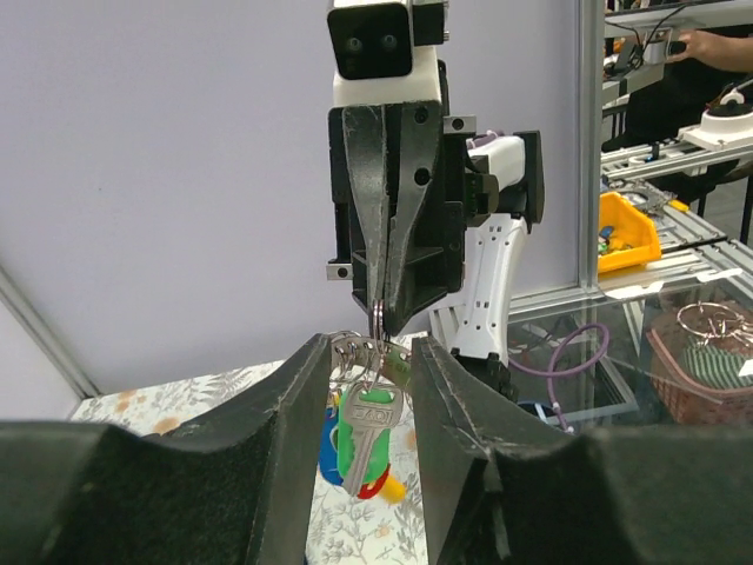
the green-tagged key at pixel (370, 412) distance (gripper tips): 3 centimetres
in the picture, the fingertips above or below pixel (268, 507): above
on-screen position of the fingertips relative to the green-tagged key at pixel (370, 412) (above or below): above
